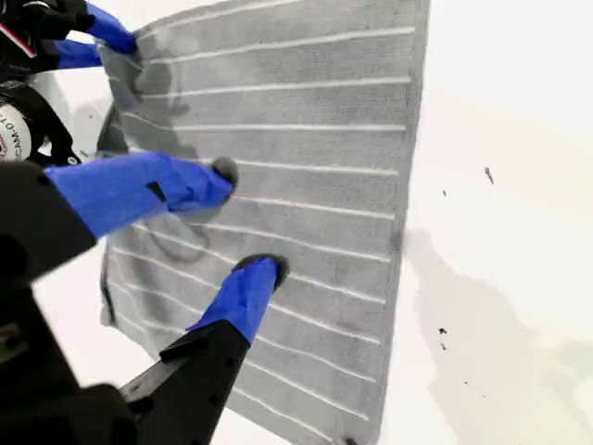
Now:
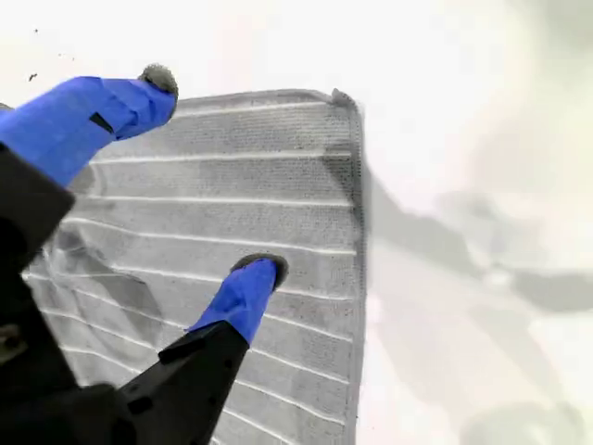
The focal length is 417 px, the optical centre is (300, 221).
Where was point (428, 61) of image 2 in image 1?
out of view
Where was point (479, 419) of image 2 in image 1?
out of view
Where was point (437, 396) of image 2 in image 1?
[576, 418]
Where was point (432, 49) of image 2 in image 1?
out of view
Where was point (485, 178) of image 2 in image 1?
out of view
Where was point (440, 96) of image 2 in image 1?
out of view
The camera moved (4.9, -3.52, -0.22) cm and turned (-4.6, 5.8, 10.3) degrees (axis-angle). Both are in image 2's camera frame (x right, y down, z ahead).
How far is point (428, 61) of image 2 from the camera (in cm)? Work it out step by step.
Match in image 1: out of view, so can't triangulate
Depth by eye: about 16.6 cm
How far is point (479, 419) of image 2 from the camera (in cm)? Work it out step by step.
Match in image 1: out of view, so can't triangulate
Depth by eye: about 19.8 cm
